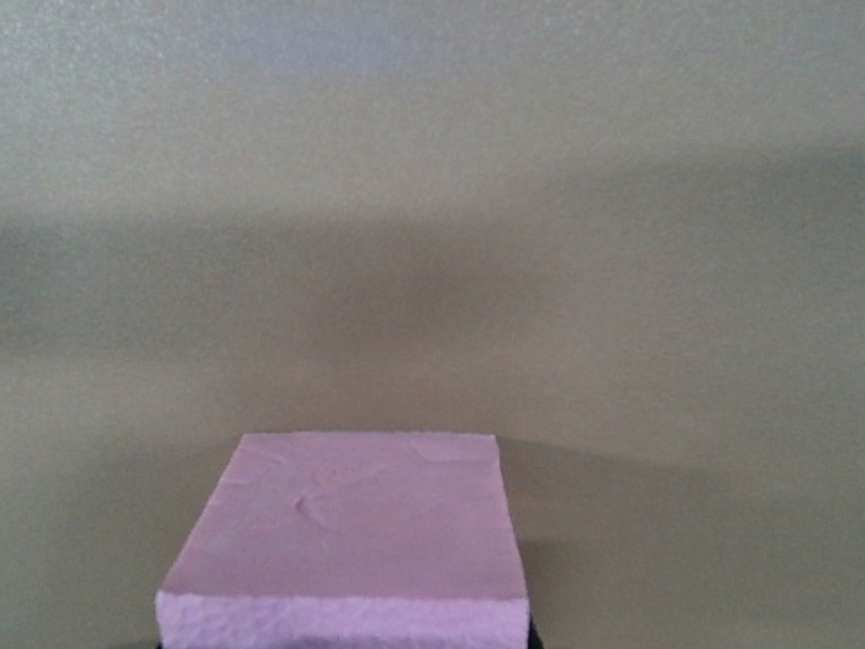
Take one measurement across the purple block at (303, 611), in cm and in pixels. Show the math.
Actual size ~ 6.0 cm
Endpoints: (157, 611), (527, 611)
Apparent size = 527 - 157 = 370 px
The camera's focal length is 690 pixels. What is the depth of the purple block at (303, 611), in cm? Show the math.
Depth = focal length * actual size / apparent size = 690 * 6.0 / 370 = 11.2 cm
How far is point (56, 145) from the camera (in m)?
0.144
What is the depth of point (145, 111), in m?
0.141
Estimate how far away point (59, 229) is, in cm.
15.1
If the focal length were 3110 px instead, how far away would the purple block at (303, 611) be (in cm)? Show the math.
Depth = focal length * actual size / apparent size = 3110 * 6.0 / 370 = 50.4 cm
